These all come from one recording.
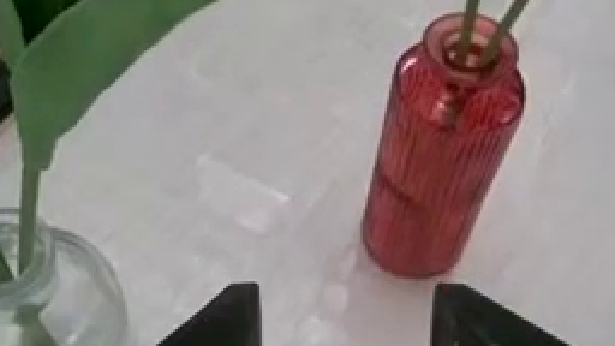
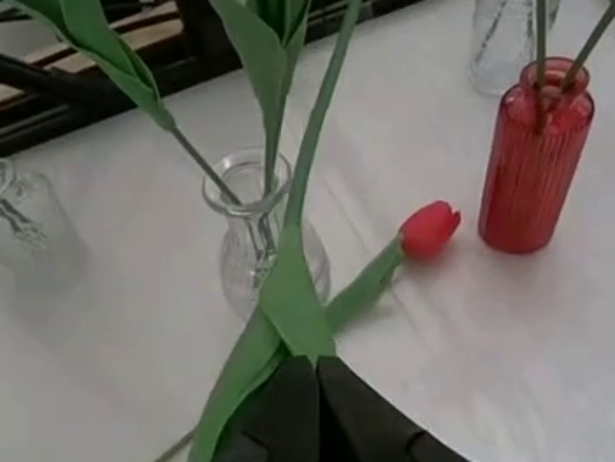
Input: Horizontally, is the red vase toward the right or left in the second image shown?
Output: right
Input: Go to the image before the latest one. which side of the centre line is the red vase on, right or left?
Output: right
